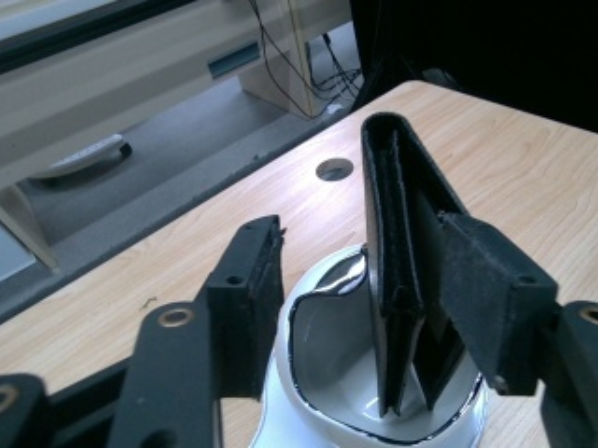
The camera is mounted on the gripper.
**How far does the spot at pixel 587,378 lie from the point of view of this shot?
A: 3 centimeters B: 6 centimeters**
B: 6 centimeters

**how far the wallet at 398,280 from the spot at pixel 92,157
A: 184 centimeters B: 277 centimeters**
A: 184 centimeters

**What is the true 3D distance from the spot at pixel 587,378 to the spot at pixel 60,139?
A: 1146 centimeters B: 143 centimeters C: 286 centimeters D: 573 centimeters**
B: 143 centimeters

